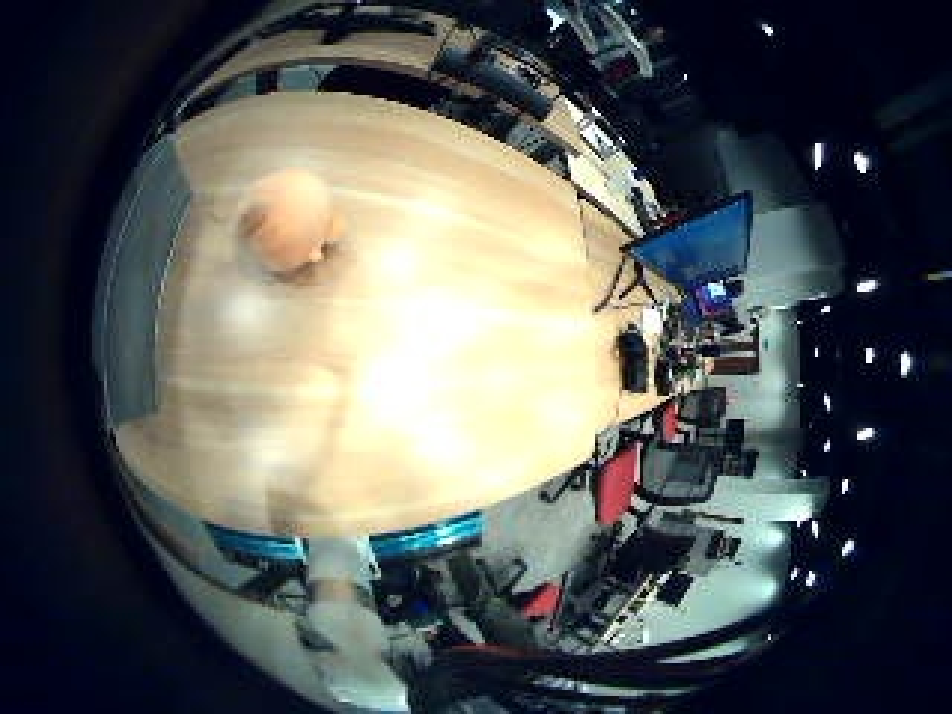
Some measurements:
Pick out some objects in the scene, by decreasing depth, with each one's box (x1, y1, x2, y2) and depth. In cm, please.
1. red office chair: [654, 399, 684, 443]; 149.2 cm
2. red office chair: [595, 440, 643, 524]; 94.8 cm

